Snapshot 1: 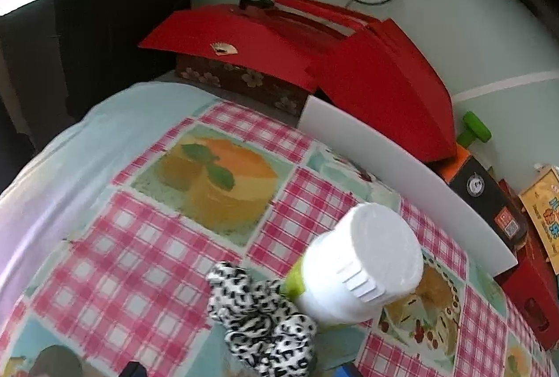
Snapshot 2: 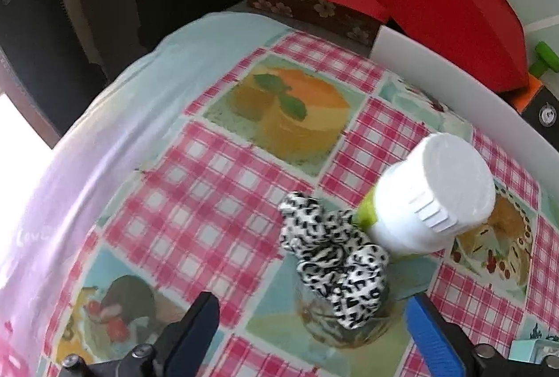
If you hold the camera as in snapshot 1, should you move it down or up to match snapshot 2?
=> down
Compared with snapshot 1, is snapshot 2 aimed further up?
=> no
